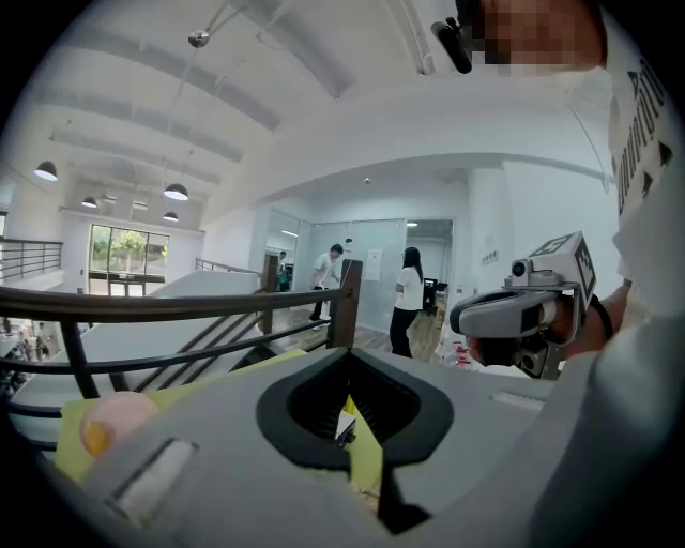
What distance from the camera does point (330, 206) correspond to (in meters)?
3.887

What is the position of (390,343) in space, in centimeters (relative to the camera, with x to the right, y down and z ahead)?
(80.5, 127.3, 267.5)

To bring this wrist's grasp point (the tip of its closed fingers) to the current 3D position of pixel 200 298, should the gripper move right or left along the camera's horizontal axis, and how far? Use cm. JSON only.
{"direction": "left", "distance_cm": 54.2}

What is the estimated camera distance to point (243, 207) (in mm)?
2831

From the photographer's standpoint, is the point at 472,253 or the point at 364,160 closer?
the point at 364,160

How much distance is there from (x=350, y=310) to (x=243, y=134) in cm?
380.2

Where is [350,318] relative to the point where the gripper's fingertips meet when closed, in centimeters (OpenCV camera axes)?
(4.5, 37.4, 132.2)

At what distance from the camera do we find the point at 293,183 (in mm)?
1843

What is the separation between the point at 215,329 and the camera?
159.4cm

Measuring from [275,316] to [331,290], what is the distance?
267.1 centimetres

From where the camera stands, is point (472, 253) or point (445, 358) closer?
point (445, 358)

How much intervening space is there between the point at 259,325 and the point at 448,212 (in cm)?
370.7

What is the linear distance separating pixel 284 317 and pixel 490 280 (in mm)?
3530

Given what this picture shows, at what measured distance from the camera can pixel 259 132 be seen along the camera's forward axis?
231.8 cm

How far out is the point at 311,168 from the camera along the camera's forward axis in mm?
1696

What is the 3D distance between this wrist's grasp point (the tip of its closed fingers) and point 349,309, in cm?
134.0

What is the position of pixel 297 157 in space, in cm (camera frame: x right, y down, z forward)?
(-64.1, -153.3, 187.4)

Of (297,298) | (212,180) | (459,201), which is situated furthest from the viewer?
(212,180)

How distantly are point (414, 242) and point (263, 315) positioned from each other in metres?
4.288

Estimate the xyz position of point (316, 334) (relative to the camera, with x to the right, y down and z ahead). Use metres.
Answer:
(-0.514, 1.146, 2.798)

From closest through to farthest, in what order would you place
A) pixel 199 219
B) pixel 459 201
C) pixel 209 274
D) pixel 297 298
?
pixel 297 298
pixel 209 274
pixel 459 201
pixel 199 219

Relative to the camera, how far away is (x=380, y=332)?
317.3cm

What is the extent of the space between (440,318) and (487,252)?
2.855m

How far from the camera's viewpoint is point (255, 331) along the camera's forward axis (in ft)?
6.705

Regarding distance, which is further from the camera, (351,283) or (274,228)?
(274,228)

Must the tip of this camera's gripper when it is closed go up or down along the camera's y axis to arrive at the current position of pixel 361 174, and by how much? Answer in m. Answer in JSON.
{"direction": "up", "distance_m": 1.039}

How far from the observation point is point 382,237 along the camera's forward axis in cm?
326.2
